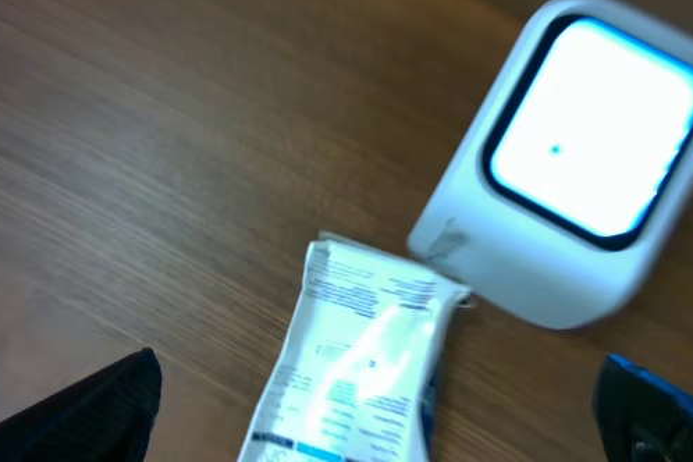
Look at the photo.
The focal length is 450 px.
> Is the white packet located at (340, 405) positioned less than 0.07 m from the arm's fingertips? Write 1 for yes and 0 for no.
0
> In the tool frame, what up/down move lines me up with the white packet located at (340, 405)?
down 0.090 m
